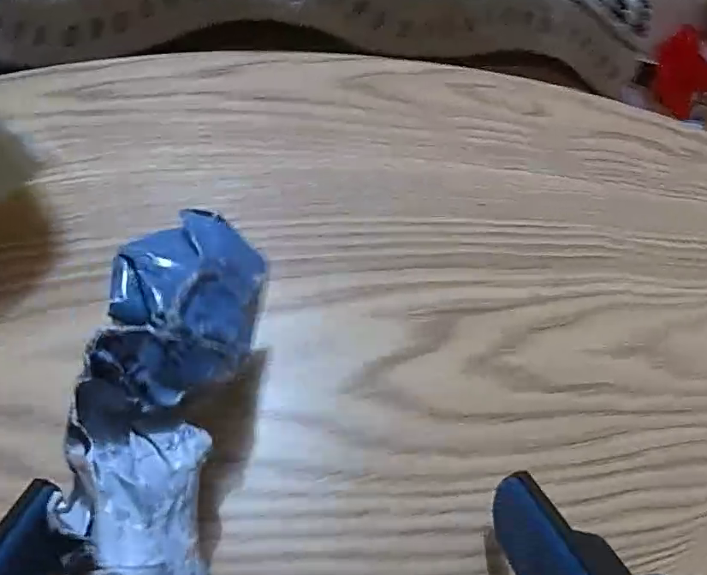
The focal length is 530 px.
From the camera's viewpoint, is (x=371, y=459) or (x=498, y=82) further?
(x=498, y=82)

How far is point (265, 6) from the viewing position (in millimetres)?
555

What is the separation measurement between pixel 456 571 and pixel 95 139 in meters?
0.201

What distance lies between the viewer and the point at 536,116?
0.871 ft

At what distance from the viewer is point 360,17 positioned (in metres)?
0.596

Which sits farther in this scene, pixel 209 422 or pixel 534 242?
pixel 534 242

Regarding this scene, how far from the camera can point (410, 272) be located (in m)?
0.167

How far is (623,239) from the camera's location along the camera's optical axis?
205mm

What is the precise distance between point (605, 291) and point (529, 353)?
2.05 inches

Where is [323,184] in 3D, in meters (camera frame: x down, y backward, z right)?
(-0.038, -0.190, -0.010)

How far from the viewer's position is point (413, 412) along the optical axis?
0.133 metres

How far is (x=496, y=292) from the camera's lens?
0.168m

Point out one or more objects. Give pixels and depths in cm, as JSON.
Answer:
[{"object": "oval wooden table", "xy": [538, 326], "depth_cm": 16.2}]

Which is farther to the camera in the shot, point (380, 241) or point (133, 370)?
point (380, 241)

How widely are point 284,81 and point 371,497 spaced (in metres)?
0.199

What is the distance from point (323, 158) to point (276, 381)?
0.102 meters

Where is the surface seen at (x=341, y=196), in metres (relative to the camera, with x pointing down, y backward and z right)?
(-0.032, -0.187, -0.004)

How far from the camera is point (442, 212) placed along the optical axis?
0.191 meters
